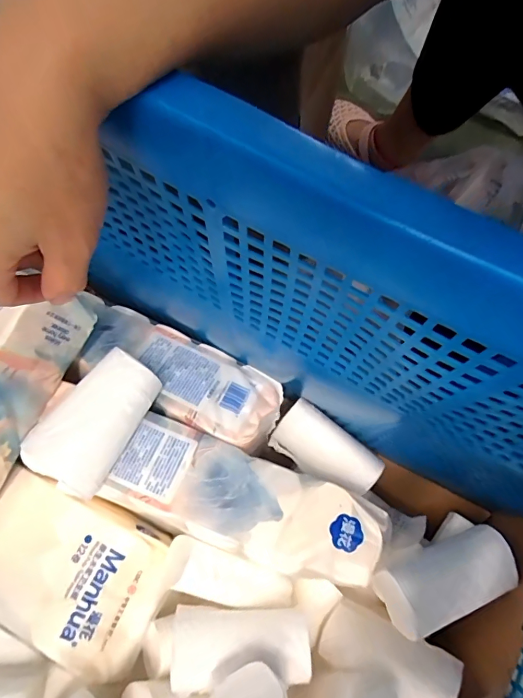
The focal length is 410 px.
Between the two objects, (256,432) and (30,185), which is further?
(256,432)

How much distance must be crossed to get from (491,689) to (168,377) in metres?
0.43

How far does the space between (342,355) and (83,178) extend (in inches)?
7.57

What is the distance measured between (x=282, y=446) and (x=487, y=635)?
27.3 centimetres

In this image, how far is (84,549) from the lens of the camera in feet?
1.41

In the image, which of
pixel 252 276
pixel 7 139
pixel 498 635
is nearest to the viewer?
pixel 7 139

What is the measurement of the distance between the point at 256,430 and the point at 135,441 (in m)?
0.13

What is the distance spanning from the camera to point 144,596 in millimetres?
439

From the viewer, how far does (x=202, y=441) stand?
1.447 feet

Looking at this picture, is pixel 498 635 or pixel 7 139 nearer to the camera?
pixel 7 139

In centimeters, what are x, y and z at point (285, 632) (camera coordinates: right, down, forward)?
(2.3, 27.2, 39.7)

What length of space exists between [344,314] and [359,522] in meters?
0.27

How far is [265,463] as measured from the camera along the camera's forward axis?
1.410ft

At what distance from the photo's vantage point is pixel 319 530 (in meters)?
0.41

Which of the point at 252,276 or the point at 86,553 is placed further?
the point at 86,553

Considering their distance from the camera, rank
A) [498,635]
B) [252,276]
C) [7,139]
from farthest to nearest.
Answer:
[498,635] > [252,276] > [7,139]

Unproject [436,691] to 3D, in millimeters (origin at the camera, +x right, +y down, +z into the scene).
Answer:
(158, 310, 373)

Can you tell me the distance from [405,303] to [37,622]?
0.46m

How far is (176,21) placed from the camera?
0.499 ft

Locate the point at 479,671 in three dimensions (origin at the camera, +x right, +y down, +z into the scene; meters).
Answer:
(0.205, 0.303, 0.388)

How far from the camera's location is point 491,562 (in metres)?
0.41

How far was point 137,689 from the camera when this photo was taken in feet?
1.32

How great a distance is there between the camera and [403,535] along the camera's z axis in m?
0.44
